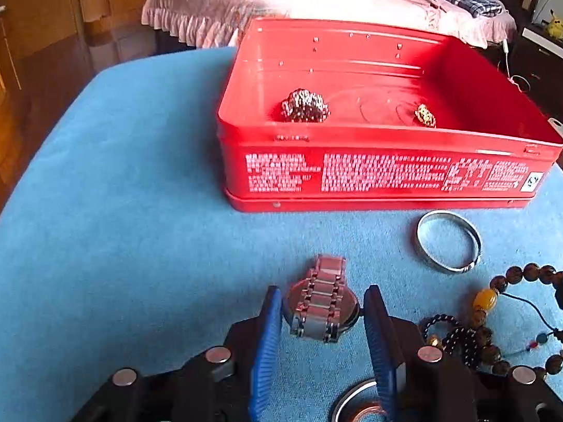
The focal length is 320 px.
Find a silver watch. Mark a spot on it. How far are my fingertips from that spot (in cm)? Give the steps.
Where the fingertips would meet: at (322, 295), depth ~ 13.1 cm
Silver watch: at (324, 309), depth ~ 11.6 cm
Forward = object depth - fingertip depth = 11.6 - 13.1 = -1.5 cm
Right of the fingertips ~ 0.1 cm
Down from the fingertips ~ 0.2 cm
Distance = sqrt(forward**2 + right**2 + down**2) = sqrt((-1.5)**2 + 0.1**2 + 0.2**2) = 1.5 cm
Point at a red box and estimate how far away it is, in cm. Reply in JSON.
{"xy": [491, 150], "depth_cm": 18.3}
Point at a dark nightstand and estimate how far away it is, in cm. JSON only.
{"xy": [549, 63], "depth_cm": 149.1}
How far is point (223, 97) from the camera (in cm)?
17.5
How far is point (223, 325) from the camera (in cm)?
15.5
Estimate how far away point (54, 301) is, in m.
0.14
